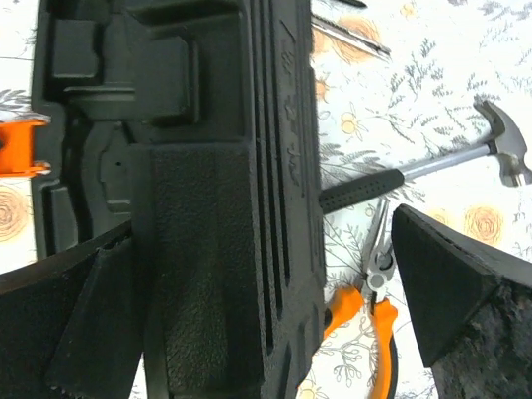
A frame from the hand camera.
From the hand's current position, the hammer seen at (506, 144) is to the right.
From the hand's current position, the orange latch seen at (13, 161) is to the left.
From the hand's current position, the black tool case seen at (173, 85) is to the left.
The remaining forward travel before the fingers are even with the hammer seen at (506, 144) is 127 mm.
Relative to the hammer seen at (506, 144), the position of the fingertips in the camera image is lower.
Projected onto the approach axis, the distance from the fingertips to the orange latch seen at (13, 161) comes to 78 mm.
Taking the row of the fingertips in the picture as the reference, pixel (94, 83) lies above it.
